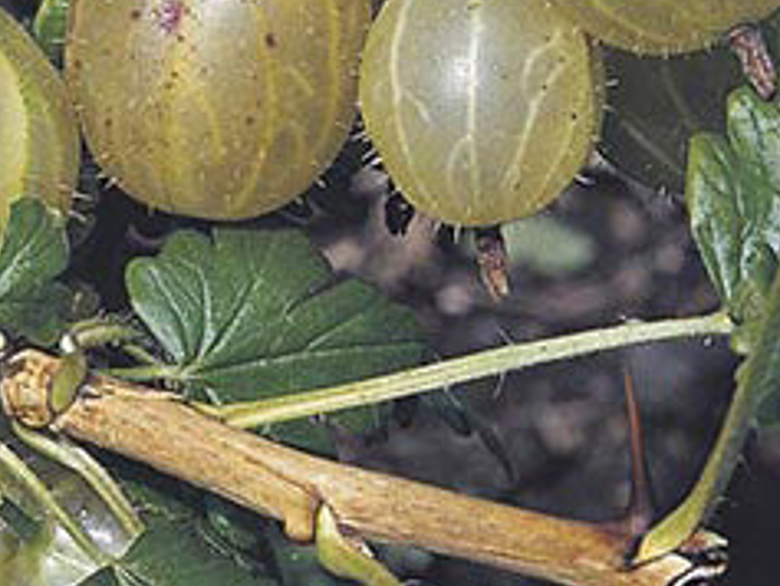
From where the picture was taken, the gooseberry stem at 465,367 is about 0.22 m away.
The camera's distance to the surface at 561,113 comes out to 0.22 m.
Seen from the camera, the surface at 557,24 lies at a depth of 0.22 m.
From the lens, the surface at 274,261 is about 0.24 m away.
